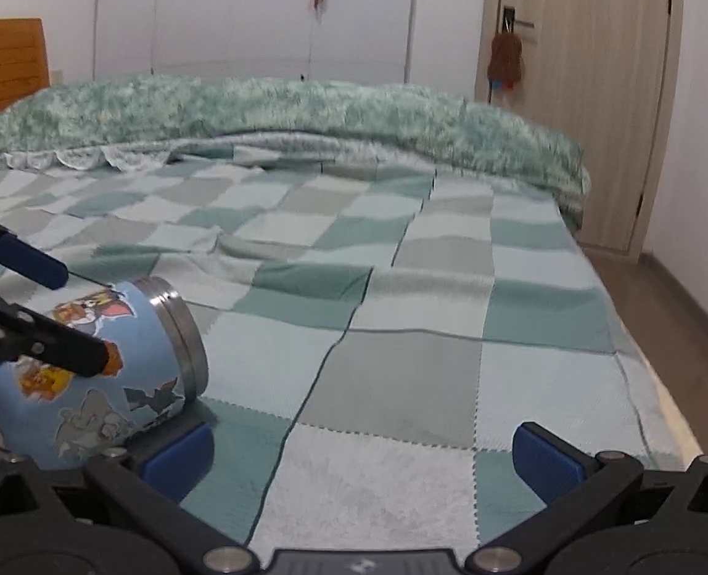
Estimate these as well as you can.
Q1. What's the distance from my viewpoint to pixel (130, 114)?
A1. 98.0 cm.

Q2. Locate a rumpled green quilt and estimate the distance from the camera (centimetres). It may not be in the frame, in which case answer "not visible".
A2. (303, 119), 83.2 cm

